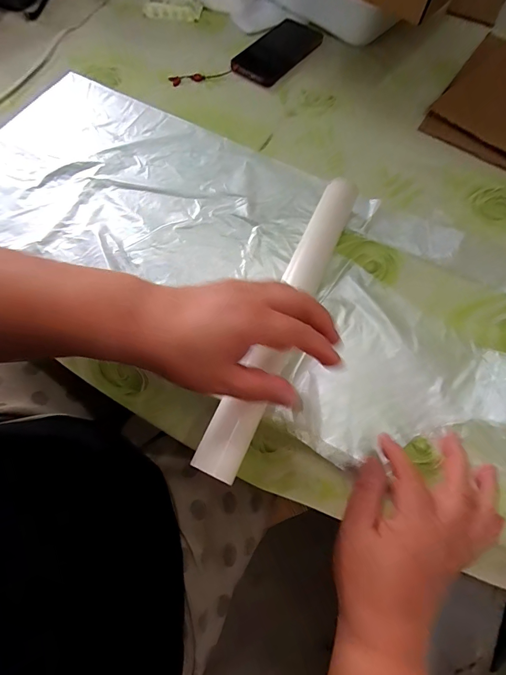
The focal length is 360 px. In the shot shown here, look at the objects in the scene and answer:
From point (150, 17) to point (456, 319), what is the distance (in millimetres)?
684

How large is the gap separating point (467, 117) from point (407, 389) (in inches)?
17.35

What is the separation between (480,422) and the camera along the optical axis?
13.48 inches

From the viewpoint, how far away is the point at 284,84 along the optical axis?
55.9 centimetres

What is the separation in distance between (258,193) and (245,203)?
0.082ft

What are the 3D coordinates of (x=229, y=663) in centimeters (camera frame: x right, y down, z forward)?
(-5.1, 70.9, 77.3)

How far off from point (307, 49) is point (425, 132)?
0.252 m

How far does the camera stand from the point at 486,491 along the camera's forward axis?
0.285 metres

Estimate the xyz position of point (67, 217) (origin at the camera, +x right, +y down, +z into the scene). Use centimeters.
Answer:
(-22.9, -14.9, 43.8)

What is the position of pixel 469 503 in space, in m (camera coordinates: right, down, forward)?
(0.161, 0.123, 0.263)

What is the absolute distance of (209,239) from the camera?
43.3 centimetres

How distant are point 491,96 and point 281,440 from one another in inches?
24.13

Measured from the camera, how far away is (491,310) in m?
0.400

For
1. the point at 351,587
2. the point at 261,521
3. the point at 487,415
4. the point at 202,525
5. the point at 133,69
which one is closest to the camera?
the point at 351,587

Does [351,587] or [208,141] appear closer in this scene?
[351,587]

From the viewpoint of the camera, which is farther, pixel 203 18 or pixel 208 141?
pixel 203 18

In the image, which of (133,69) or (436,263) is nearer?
(436,263)

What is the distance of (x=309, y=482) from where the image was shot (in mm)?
429

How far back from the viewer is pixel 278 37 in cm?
59.9

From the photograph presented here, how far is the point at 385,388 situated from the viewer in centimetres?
36.4

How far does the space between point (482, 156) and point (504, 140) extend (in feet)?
0.164

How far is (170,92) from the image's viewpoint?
55.1 cm

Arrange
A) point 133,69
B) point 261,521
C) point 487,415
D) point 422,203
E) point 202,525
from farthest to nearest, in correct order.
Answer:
point 133,69
point 422,203
point 261,521
point 202,525
point 487,415
